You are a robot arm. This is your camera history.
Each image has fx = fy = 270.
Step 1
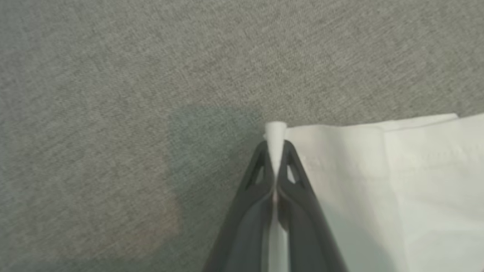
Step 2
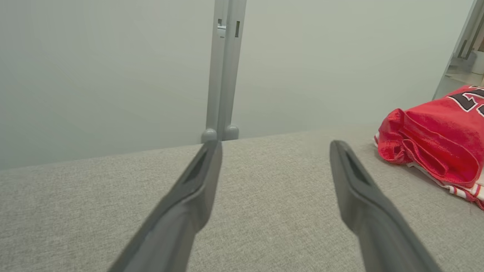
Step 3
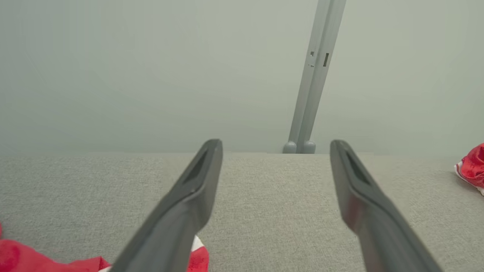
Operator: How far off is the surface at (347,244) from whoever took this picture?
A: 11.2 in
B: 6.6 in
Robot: A
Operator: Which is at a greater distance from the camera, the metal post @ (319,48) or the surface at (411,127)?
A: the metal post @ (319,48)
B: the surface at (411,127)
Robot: B
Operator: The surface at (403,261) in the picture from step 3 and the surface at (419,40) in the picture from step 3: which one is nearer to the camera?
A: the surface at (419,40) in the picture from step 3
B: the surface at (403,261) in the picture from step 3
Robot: B
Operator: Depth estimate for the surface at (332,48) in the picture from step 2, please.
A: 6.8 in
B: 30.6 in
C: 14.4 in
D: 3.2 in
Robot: B
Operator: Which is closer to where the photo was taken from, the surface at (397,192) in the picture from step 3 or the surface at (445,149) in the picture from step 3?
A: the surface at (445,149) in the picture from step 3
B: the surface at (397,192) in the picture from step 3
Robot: B
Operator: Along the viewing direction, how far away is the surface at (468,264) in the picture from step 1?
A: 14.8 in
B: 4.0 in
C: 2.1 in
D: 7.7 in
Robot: B
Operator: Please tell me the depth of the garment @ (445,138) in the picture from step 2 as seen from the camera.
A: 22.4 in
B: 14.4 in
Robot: B
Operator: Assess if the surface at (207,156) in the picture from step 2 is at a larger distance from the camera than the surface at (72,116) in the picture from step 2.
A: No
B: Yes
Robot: A
